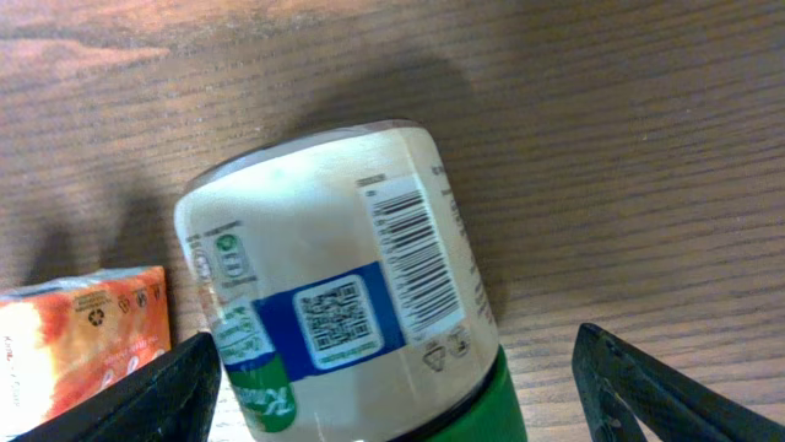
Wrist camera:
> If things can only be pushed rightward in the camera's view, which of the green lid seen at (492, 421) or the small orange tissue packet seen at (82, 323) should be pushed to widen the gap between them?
the green lid
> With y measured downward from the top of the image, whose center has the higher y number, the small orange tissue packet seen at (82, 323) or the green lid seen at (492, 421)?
the green lid
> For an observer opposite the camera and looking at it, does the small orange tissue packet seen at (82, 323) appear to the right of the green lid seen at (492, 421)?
yes
